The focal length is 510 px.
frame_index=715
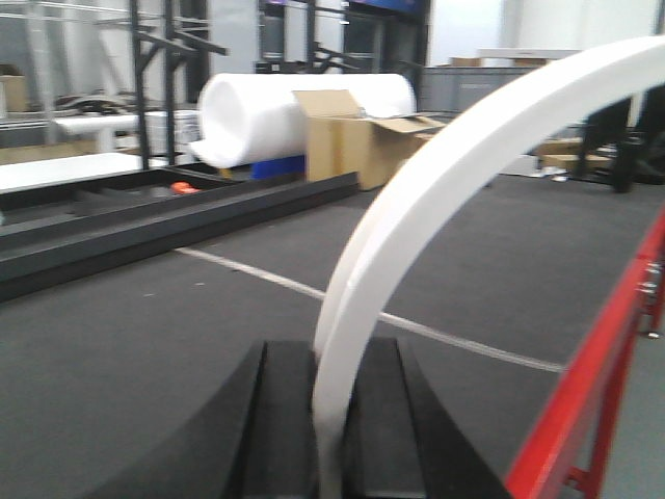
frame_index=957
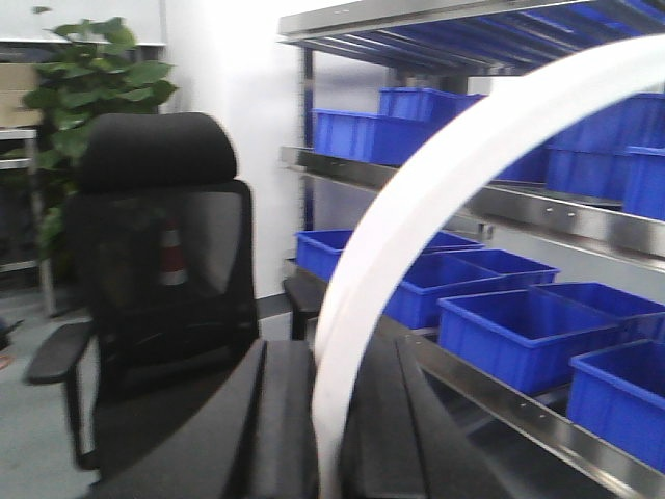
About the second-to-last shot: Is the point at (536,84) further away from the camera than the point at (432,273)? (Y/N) N
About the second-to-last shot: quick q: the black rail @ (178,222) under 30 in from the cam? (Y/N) N
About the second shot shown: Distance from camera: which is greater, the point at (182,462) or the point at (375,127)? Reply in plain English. Seen from the camera, of the point at (182,462) and the point at (375,127) the further one is the point at (375,127).
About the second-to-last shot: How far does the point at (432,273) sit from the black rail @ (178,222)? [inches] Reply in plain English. As the crow flies, the black rail @ (178,222) to the point at (432,273) is 23 in.
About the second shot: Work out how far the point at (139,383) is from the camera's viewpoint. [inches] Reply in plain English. The point at (139,383) lies at roughly 58 in from the camera.
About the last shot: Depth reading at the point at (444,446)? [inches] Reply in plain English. Seen from the camera, the point at (444,446) lies at a depth of 3 in.
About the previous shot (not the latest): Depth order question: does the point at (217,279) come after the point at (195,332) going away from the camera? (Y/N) Y
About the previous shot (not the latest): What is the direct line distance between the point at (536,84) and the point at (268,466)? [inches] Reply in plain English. The 3D distance between the point at (536,84) and the point at (268,466) comes to 3 in.
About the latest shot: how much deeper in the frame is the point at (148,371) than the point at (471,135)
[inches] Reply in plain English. The additional distance from the camera to the point at (148,371), beyond the point at (471,135), is 56 in.
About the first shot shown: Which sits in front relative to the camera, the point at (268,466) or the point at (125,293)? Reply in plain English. Between the point at (268,466) and the point at (125,293), the one closer to the camera is the point at (268,466).
